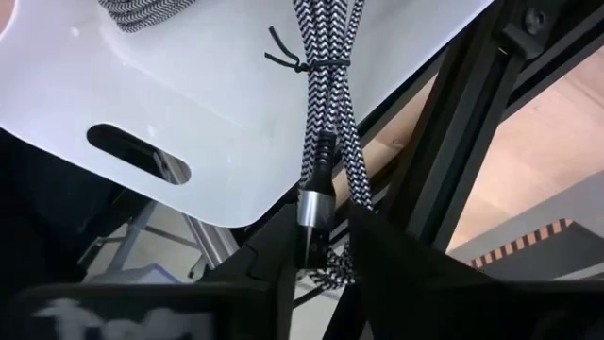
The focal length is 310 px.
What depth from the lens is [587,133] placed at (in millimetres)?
198

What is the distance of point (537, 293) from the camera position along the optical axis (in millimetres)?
35

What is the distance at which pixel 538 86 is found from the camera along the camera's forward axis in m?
0.165

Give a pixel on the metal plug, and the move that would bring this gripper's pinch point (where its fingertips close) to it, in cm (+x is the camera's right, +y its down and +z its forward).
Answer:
(311, 204), offset (-0.7, -0.7, -1.3)

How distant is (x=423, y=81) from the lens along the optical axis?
6.97 inches

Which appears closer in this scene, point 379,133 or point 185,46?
point 185,46

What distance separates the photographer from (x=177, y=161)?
0.806 ft

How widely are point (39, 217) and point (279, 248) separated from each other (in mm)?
754

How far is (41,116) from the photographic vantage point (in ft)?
0.479

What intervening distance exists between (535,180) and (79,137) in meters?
0.304

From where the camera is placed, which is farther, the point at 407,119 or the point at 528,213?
the point at 528,213

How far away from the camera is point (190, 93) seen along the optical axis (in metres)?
0.208

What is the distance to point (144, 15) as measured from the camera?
17.1cm

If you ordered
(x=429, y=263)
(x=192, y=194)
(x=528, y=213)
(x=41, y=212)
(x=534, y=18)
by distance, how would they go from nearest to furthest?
(x=429, y=263) < (x=534, y=18) < (x=192, y=194) < (x=528, y=213) < (x=41, y=212)

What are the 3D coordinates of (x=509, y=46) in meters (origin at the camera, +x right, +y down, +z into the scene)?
(0.076, -0.044, 0.110)

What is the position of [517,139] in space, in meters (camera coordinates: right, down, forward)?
(0.149, -0.019, 0.209)

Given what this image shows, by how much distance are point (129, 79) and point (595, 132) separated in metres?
0.304

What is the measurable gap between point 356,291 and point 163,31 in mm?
176
